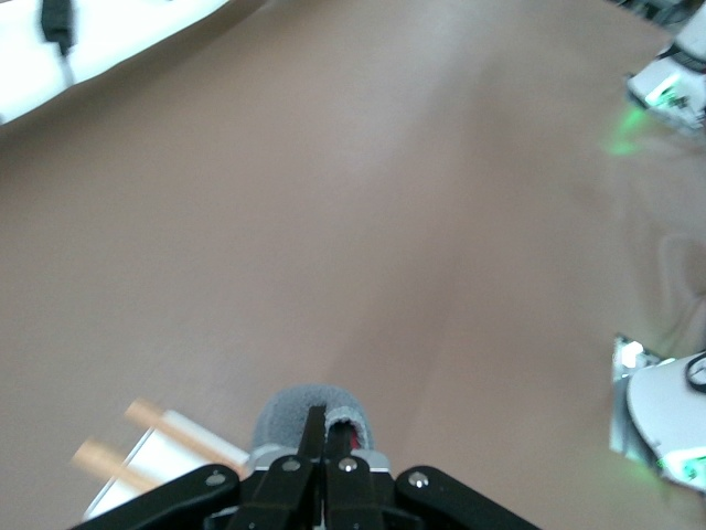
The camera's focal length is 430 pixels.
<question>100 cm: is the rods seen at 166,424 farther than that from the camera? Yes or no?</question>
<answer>No.</answer>
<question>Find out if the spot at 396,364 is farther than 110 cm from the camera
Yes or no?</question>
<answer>No.</answer>
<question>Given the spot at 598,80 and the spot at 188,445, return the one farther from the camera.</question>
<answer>The spot at 598,80.</answer>
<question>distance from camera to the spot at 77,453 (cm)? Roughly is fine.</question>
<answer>Approx. 40 cm.</answer>
